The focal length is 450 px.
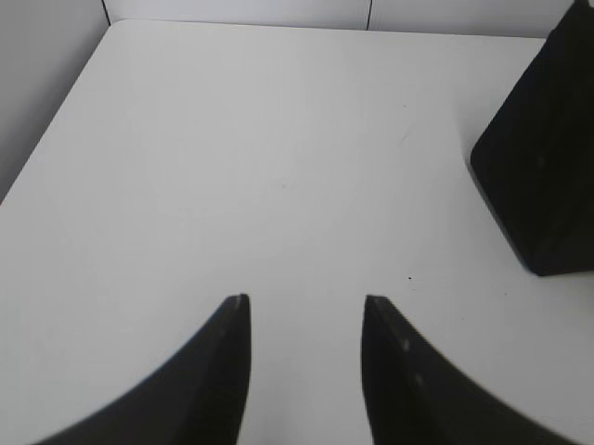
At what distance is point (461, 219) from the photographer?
452mm

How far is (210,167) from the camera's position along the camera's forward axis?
1.591 feet

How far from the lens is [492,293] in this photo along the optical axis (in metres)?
0.397

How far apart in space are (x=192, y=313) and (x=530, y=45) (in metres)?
0.639

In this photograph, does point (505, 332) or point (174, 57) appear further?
point (174, 57)

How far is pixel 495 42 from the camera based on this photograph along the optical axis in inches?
27.51

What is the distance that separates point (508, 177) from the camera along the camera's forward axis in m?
0.434

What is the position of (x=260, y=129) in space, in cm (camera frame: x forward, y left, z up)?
(53.4, 4.7, 9.4)

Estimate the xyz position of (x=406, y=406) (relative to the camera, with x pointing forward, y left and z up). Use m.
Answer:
(0.079, -0.018, -0.034)

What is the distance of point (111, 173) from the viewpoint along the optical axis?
1.537ft

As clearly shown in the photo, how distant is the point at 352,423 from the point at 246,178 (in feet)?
0.841

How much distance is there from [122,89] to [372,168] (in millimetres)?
327

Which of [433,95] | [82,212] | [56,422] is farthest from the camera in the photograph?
[433,95]

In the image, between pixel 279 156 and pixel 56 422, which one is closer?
pixel 56 422

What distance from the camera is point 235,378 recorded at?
98mm

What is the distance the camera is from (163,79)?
591 mm

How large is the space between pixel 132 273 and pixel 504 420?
1.203 feet

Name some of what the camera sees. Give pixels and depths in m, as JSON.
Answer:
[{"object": "wall", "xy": [47, 55], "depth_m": 0.546}]
